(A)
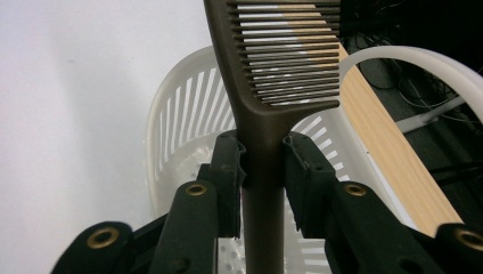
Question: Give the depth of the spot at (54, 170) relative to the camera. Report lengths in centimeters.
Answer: Close to 15.2 cm.

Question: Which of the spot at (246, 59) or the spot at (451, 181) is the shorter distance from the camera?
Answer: It's the spot at (246, 59).

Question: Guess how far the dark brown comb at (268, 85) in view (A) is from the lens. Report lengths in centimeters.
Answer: 7.9 cm from the camera.

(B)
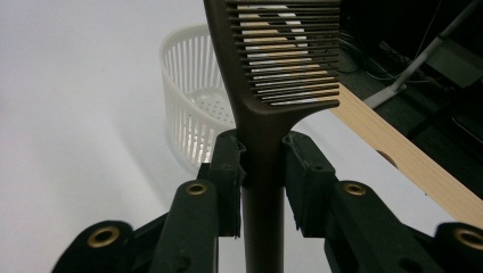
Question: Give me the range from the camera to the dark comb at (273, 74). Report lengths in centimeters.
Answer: Maybe 7.7 cm.

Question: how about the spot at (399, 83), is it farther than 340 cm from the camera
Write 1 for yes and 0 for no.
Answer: 0

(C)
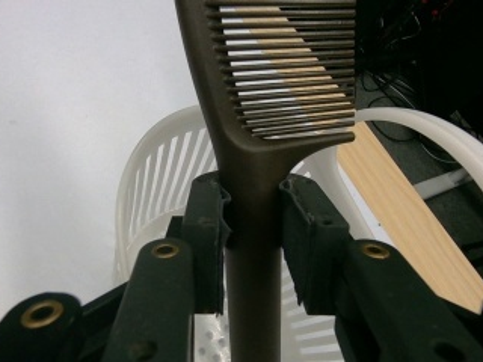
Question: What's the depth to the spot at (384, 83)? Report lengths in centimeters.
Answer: 164.9 cm or so.

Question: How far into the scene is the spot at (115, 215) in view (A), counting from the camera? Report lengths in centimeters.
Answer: Approximately 15.2 cm.

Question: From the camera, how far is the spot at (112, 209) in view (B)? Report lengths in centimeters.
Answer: 21.6 cm, roughly.

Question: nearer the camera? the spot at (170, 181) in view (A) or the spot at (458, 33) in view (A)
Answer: Closer: the spot at (170, 181) in view (A)

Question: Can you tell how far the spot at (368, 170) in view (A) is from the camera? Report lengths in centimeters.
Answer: Close to 11.4 cm.

